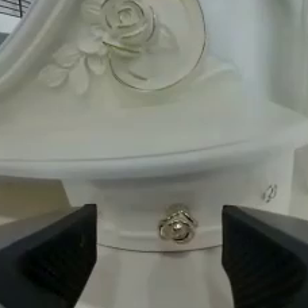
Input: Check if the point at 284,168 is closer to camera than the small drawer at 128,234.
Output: Yes
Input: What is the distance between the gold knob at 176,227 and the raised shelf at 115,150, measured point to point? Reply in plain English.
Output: ~6.7 centimeters
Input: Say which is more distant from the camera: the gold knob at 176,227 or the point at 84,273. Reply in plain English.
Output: The gold knob at 176,227 is further.
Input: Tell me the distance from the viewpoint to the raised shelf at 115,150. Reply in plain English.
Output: Roughly 12.5 centimeters.
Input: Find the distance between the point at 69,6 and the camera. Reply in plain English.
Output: About 18.1 centimeters.
